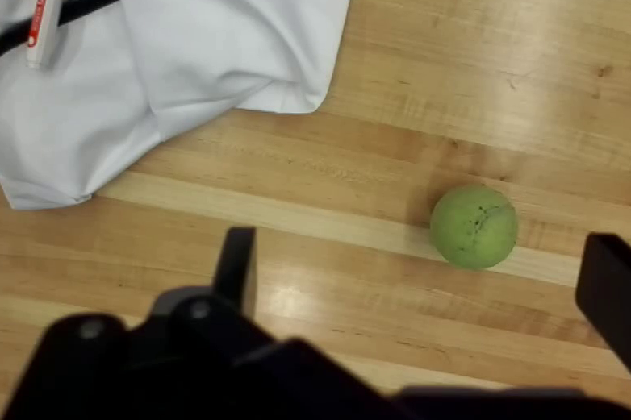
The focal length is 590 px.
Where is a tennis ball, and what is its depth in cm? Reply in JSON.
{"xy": [472, 230], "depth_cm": 43.4}
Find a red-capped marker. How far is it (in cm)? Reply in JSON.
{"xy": [42, 29], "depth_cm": 40.5}
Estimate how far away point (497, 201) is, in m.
0.44
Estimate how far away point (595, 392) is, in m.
0.54
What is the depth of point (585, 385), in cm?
53.8
